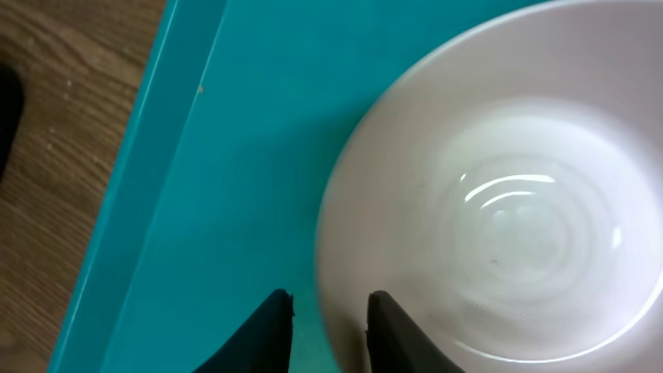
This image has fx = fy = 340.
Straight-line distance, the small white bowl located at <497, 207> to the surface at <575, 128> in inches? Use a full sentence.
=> The surface at <575, 128> lies at a distance from the small white bowl located at <497, 207> of about 1.4 in.
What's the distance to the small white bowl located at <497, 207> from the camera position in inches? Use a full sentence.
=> The depth at the small white bowl located at <497, 207> is 4.8 in.
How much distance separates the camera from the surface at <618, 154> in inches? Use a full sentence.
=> The distance from the camera to the surface at <618, 154> is 4.4 in.
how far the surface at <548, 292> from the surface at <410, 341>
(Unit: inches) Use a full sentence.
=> Measured point to point, the surface at <548, 292> and the surface at <410, 341> are 3.4 in apart.
